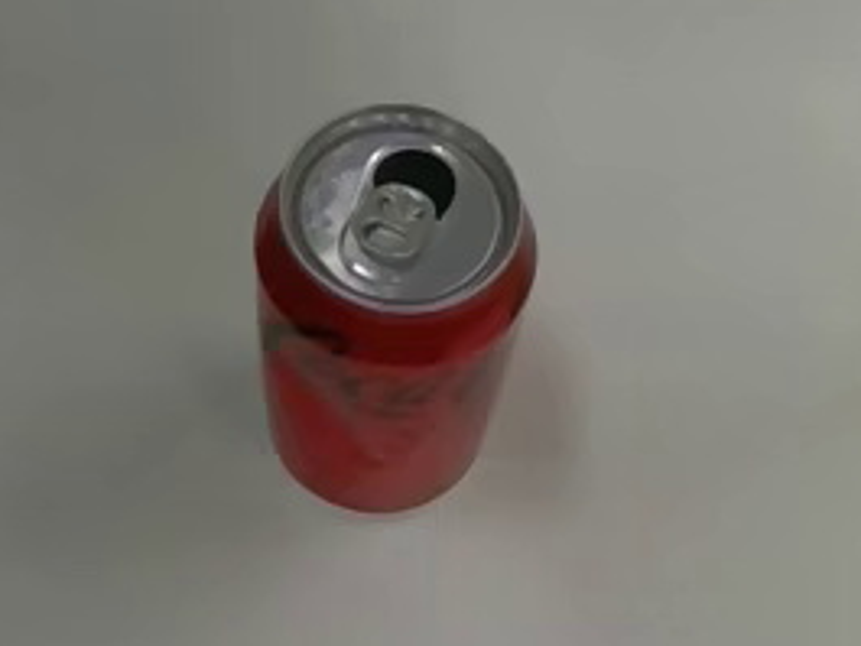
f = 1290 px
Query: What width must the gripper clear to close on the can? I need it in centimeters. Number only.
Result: 6.0
